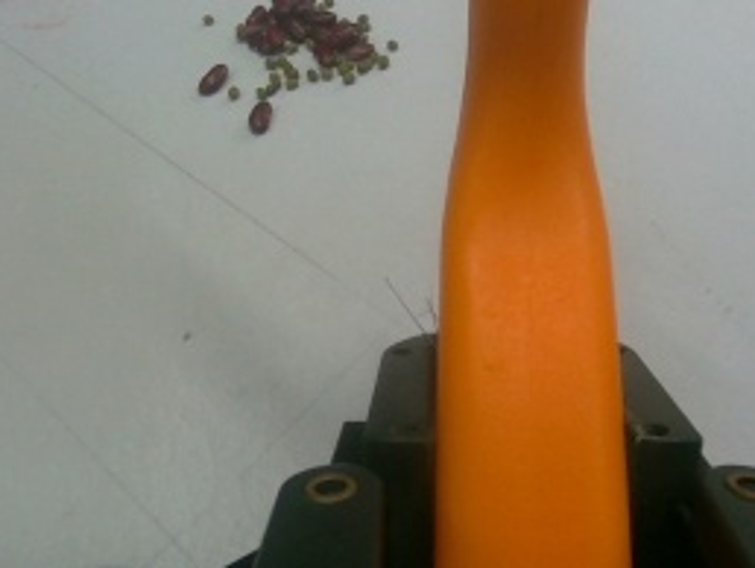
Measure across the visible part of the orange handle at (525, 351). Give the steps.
Real span ≈ 2.2 cm
Opposite edges: (440, 351), (615, 351)
Span in the image = 615 − 440 = 175 px
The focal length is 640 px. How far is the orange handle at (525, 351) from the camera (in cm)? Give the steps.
Depth = focal length × real span / span in the image = 640 × 2.2 / 175 = 8.0 cm
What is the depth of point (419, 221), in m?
0.23
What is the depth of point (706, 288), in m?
0.21
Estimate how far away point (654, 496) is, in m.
0.08
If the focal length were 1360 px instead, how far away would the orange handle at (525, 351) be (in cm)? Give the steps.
Depth = focal length × real span / span in the image = 1360 × 2.2 / 175 = 17.1 cm
